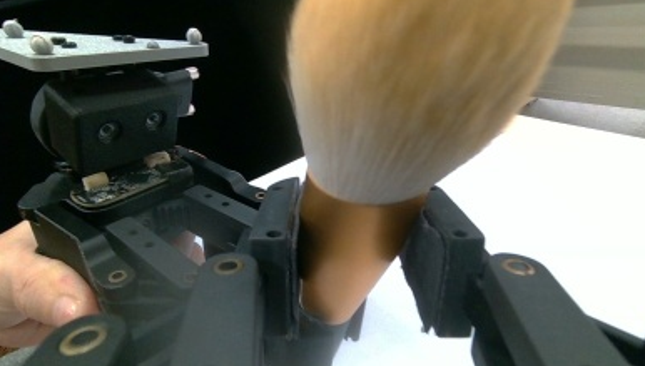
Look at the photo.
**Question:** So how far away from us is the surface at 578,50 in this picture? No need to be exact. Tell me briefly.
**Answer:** 1278 mm from the camera.

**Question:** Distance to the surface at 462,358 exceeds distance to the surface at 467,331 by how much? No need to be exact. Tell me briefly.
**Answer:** The surface at 462,358 sits 144 mm further back.

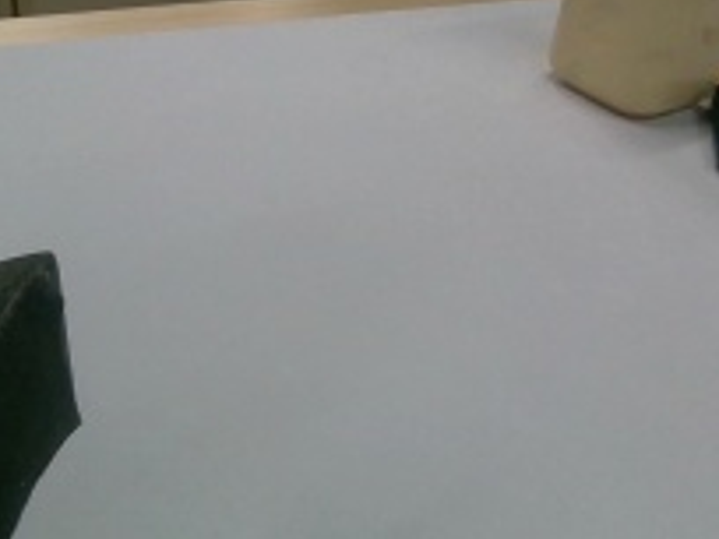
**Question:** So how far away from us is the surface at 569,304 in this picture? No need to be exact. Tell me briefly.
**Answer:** 288 mm from the camera.

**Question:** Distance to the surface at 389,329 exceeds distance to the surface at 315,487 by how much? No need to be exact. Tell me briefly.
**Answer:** The surface at 389,329 sits 55 mm further back.

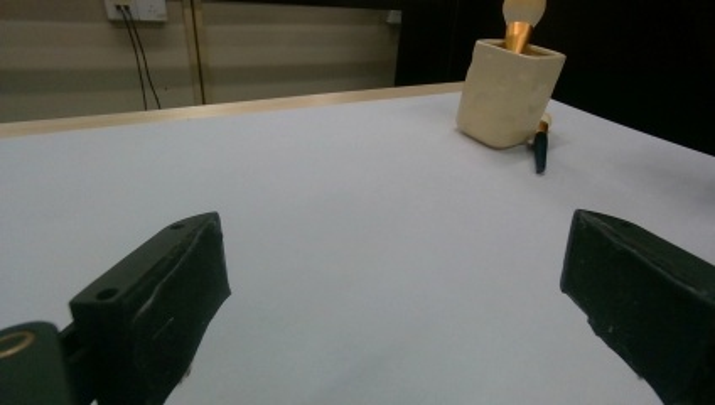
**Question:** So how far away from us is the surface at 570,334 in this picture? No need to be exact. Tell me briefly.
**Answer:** 220 mm from the camera.

